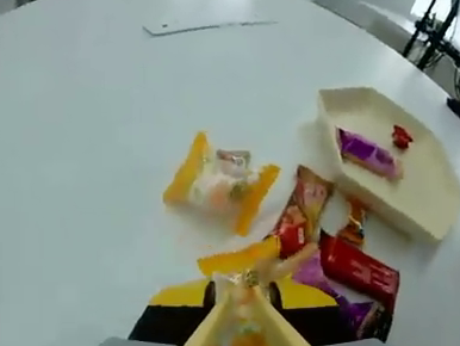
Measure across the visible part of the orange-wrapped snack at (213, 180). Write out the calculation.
Actual size: about 5.8 cm
Opposite edges: (181, 166), (260, 201)
Apparent size = sqrt((260 - 181)^2 + (201 - 166)^2) = 86 px
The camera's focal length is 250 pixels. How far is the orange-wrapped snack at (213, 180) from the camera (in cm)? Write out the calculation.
Distance = focal length * actual size / apparent size = 250 * 5.8 / 86 = 16.9 cm
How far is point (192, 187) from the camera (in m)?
0.158
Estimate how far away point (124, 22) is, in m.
0.358
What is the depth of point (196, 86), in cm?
26.6
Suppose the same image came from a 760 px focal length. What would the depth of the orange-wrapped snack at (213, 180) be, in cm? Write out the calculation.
Distance = focal length * actual size / apparent size = 760 * 5.8 / 86 = 51.3 cm
